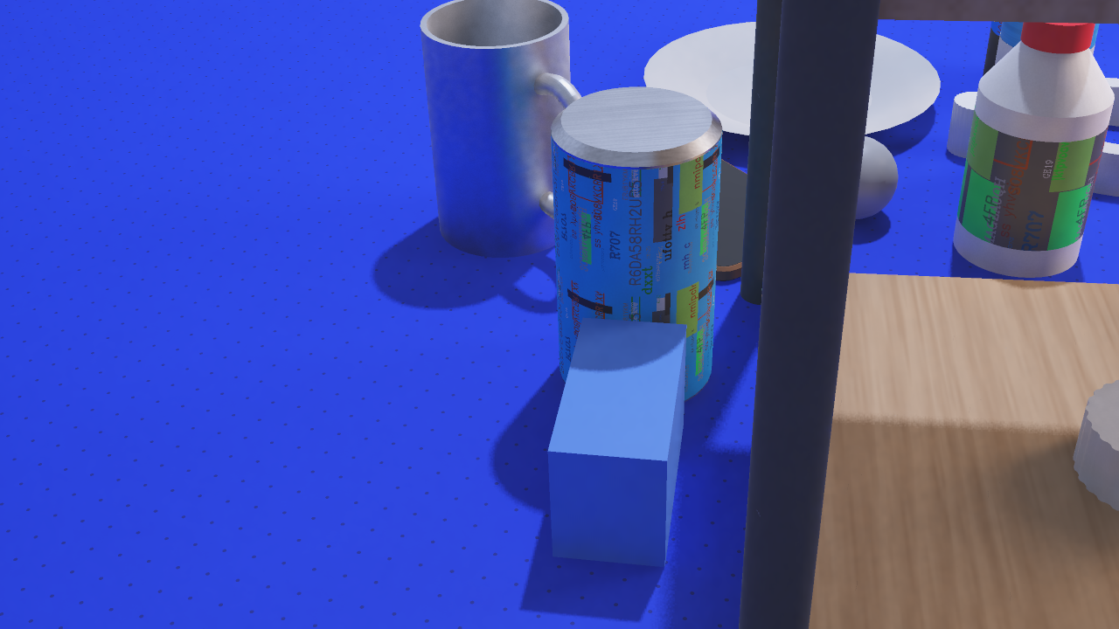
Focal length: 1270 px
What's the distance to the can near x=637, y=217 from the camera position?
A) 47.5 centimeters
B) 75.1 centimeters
A
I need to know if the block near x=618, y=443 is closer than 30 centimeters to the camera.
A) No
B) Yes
A
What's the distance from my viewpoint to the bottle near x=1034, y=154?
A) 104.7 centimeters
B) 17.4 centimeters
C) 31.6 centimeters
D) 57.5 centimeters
D
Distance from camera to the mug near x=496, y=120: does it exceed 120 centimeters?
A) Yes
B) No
B
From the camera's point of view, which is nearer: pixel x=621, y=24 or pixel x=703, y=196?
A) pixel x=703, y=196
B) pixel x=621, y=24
A
